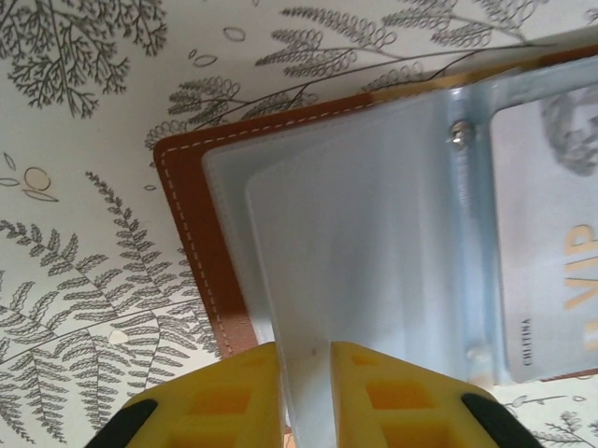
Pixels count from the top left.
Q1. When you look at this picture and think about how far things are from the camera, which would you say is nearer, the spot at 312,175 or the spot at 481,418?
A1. the spot at 481,418

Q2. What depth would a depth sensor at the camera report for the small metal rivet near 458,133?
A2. 3.8 inches

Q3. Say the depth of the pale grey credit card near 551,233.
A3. 3.9 inches

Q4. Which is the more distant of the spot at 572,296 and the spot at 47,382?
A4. the spot at 47,382

